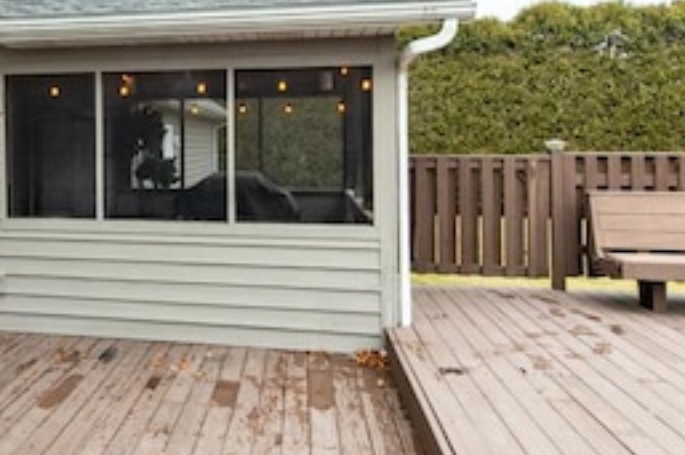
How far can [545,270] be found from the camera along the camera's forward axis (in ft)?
21.4

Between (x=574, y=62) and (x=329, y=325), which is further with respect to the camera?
(x=574, y=62)

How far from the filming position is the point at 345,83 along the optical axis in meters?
4.78

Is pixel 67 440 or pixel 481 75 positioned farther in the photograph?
pixel 481 75

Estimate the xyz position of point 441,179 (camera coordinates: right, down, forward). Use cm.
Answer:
(76, -45, 631)

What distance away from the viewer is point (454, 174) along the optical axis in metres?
6.33

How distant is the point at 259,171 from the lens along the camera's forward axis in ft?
15.7

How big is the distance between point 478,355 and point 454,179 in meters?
2.14

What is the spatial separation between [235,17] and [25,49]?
5.56 ft

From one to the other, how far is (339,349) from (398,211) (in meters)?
1.03

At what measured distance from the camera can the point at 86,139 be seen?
15.4ft

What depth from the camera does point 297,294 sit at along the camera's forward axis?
16.2ft

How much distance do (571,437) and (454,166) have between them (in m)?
3.25

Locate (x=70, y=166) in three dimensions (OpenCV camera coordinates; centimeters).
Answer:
(-200, -44, 473)

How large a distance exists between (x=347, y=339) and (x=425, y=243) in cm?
169

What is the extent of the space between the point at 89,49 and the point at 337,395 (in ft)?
9.34

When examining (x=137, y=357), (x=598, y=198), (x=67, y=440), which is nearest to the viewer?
(x=67, y=440)

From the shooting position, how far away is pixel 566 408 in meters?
3.75

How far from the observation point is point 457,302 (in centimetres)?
596

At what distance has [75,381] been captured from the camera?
13.0ft

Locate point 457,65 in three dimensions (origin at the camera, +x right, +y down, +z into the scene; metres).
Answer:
(1.16, -1.82, 7.94)

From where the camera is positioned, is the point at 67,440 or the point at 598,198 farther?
the point at 598,198

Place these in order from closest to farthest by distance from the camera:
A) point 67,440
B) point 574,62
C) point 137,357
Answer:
1. point 67,440
2. point 137,357
3. point 574,62
